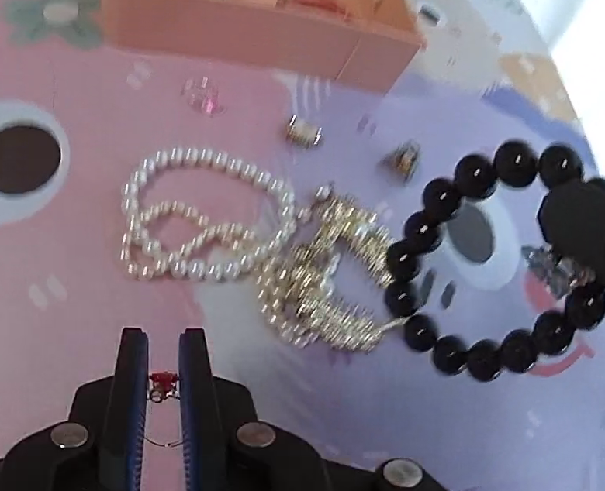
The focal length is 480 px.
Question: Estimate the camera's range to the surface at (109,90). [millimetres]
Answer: That's 222 mm.

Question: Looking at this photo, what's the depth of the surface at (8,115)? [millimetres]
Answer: That's 197 mm.

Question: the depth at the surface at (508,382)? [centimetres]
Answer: About 25 cm from the camera.

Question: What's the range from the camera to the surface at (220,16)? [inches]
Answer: Roughly 9 in from the viewpoint.

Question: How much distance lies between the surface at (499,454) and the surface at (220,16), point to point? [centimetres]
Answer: Best guess: 28 cm.

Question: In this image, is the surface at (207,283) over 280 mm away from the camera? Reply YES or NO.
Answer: NO

